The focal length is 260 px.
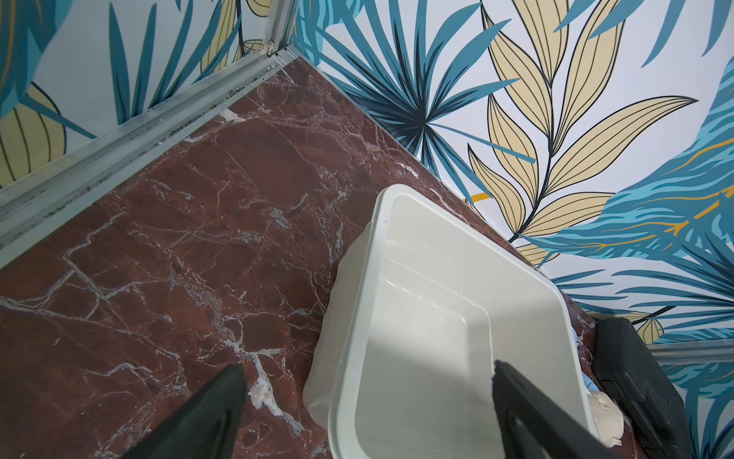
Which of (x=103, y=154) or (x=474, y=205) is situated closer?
(x=103, y=154)

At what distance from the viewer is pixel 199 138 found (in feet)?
1.05

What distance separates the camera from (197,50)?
363mm

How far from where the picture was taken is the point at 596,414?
0.41m

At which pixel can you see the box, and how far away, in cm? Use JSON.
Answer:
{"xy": [437, 246], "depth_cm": 30.5}

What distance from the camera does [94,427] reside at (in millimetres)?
193

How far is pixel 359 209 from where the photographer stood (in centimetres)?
41.0

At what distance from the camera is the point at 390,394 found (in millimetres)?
313

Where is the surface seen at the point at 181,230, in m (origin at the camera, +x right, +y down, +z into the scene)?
(-0.195, 0.002, 0.272)

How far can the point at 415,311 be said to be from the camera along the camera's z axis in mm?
378

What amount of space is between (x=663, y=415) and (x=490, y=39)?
79.6 cm

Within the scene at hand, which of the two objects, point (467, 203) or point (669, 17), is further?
point (467, 203)

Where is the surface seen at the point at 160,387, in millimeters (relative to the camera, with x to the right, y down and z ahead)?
(-175, 126, 218)

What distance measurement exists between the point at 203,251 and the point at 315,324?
0.14 metres

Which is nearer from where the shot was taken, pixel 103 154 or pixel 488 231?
pixel 103 154

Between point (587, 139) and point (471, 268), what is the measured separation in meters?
0.34

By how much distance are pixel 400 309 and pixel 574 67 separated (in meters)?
0.43

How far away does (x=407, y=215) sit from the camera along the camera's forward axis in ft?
0.89
